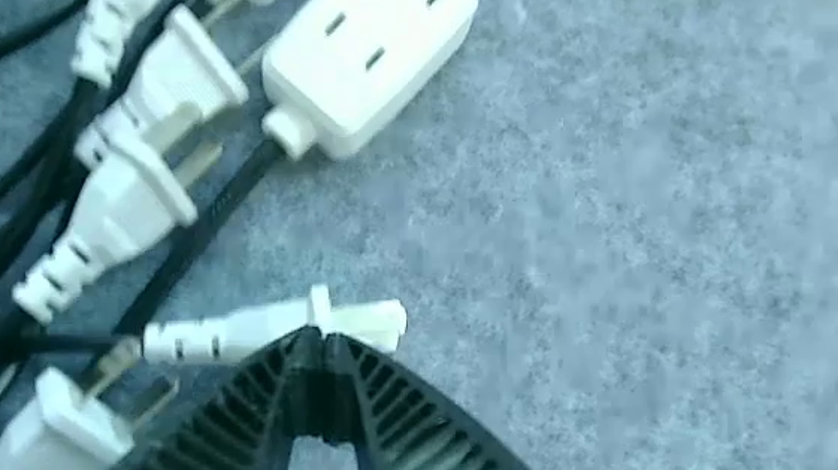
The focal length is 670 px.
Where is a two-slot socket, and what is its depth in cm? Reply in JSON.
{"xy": [368, 41], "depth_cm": 14.7}
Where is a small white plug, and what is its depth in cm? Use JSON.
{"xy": [271, 327], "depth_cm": 13.0}
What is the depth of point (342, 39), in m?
0.15
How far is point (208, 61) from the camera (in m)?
0.15
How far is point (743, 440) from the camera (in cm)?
15.3
